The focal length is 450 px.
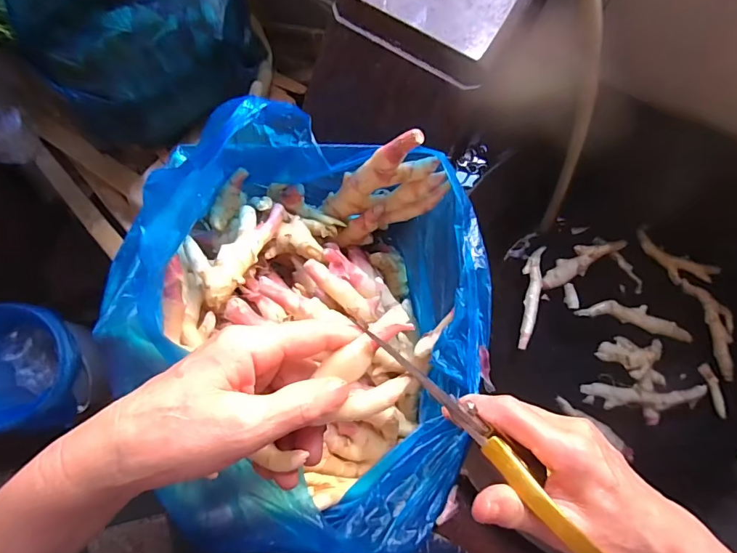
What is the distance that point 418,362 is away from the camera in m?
0.403

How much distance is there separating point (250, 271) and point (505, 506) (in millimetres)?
294

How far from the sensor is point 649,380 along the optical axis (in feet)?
2.092

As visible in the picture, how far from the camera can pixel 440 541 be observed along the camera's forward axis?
0.358 m

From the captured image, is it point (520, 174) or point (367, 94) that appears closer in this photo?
point (367, 94)

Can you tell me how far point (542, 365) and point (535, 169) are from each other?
29.2 cm

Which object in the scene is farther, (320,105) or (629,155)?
(629,155)

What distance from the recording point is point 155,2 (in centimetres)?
62.1

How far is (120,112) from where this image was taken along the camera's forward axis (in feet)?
2.339

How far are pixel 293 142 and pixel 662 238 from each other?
0.573 meters

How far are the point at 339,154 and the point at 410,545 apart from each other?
334 millimetres

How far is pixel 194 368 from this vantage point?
213mm

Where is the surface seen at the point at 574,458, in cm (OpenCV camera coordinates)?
(11.6, 10.2, 24.7)

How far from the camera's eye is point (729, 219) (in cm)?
64.0

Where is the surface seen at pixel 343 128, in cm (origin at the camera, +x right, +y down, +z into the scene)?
(-2.6, -15.2, 47.6)

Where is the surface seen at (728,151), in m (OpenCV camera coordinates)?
(0.494, -0.170, 0.630)

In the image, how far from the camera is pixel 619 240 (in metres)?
0.685

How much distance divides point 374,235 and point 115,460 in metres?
0.356

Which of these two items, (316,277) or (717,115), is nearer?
(316,277)

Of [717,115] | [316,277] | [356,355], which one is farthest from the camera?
[717,115]

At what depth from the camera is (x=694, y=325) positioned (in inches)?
25.78

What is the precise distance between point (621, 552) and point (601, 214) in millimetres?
552

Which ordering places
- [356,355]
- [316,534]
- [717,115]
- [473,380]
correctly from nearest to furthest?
[356,355] < [316,534] < [473,380] < [717,115]
